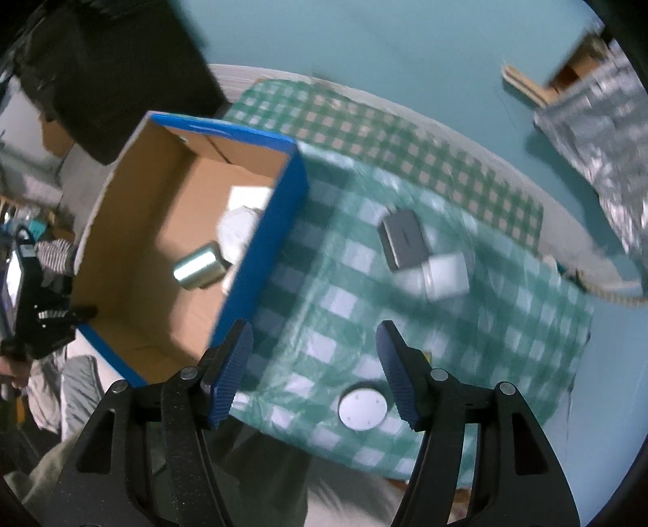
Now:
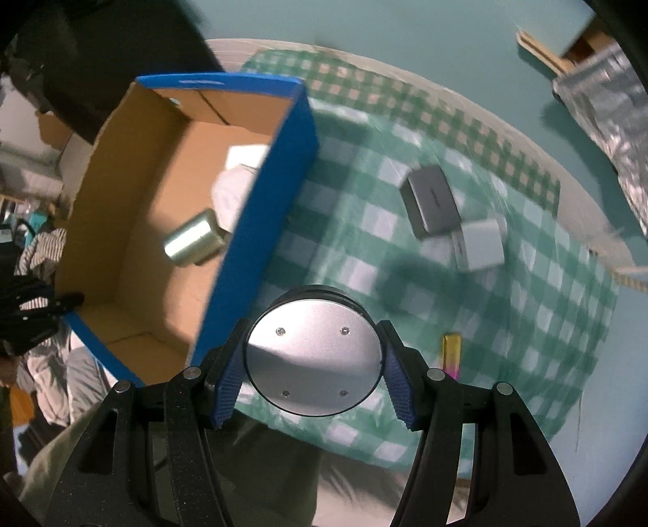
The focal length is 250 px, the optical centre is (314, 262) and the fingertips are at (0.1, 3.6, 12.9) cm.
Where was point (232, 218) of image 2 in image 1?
[235, 252]
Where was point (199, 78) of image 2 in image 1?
[207, 125]
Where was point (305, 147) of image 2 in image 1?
[298, 192]
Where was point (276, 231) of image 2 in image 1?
[271, 262]
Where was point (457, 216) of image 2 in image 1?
[426, 252]
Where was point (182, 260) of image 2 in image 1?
[189, 284]
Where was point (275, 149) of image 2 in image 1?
[274, 196]
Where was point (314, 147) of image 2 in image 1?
[305, 190]
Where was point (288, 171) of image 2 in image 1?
[283, 215]
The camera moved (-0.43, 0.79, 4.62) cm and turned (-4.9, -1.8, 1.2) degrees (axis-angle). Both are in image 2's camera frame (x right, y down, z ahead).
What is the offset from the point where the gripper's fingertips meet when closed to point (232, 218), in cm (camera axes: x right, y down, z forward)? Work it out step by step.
Same point in image 1: (235, 252)
Lens distortion: too large to triangulate
Estimated depth ≈ 21.0 cm
Right of the camera ≈ -7.3 cm
Down from the camera ≈ -3.9 cm
From the fingertips = (right, down, depth) - fingertips = (-7.3, -3.9, 21.0) - (0.1, 3.6, 12.9) = (-7.4, -7.5, 8.1) cm
Between the fingers? no
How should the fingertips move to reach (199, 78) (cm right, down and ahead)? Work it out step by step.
Same point in image 1: (207, 125)
Lens distortion: too large to triangulate
Estimated depth ≈ 16.5 cm
Right of the camera ≈ -10.6 cm
Down from the camera ≈ -17.0 cm
From the fingertips = (right, down, depth) - fingertips = (-10.6, -17.0, 16.5) - (0.1, 3.6, 12.9) = (-10.7, -20.6, 3.6) cm
Between the fingers? no
